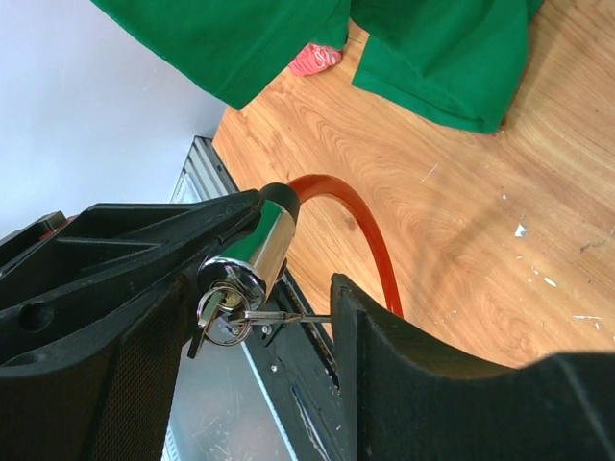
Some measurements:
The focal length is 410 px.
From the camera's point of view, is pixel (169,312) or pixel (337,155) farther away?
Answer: Pixel (337,155)
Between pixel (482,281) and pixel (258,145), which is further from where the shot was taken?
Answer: Pixel (258,145)
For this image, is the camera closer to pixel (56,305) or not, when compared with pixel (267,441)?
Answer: Yes
